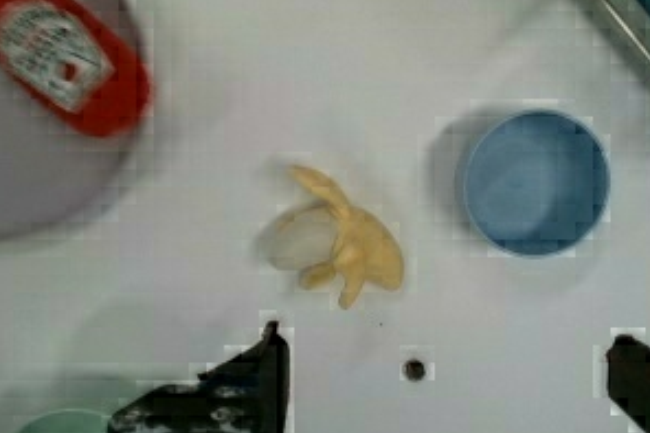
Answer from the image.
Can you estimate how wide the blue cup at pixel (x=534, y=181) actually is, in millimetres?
110 mm
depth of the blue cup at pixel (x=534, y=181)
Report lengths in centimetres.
52.5 cm
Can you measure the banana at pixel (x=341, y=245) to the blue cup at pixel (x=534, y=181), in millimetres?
157 mm
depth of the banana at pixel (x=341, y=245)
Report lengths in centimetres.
52.4 cm
